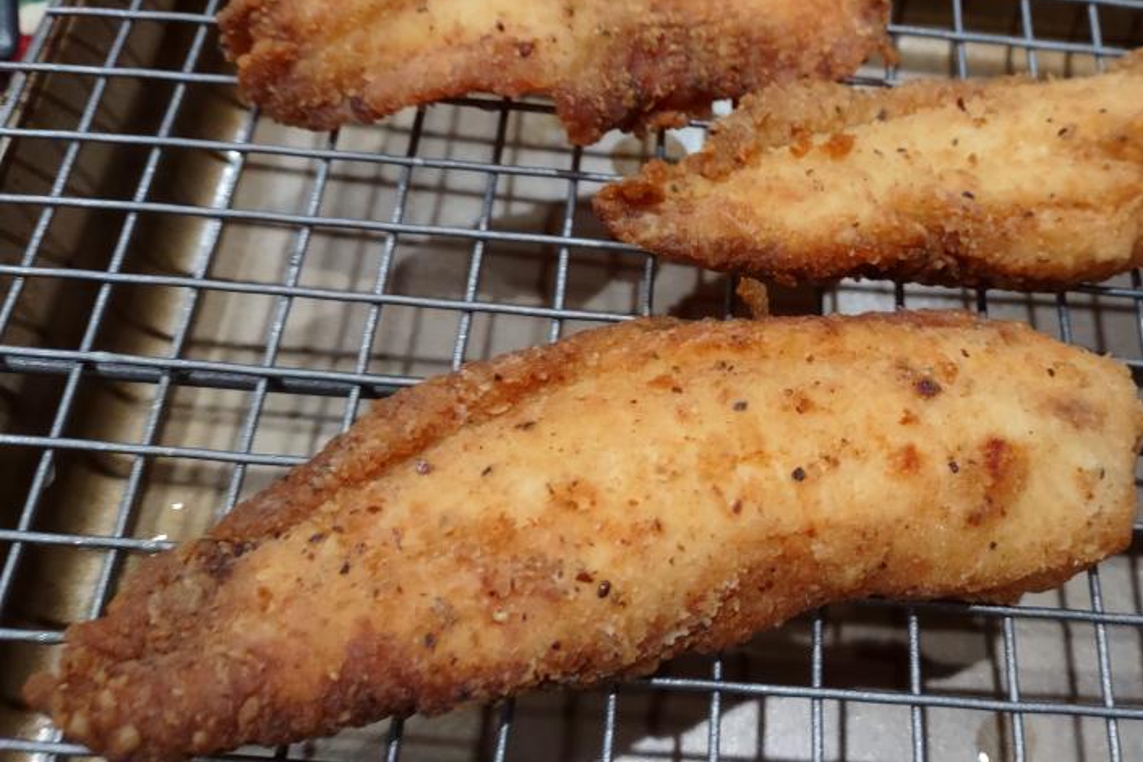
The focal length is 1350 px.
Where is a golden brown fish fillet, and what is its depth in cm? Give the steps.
Position in the image: (610, 522)
Edges: (26, 693), (1137, 401)
Size in the image = sqrt((1137 - 26)**2 + (693 - 401)**2) = 1149 px
Physical size ~ 16.5 cm
Depth = focal length * physical size / size in the image = 1350 * 16.5 / 1149 = 19.4 cm
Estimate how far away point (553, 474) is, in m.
0.19
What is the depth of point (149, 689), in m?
0.18
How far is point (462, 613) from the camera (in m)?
0.18
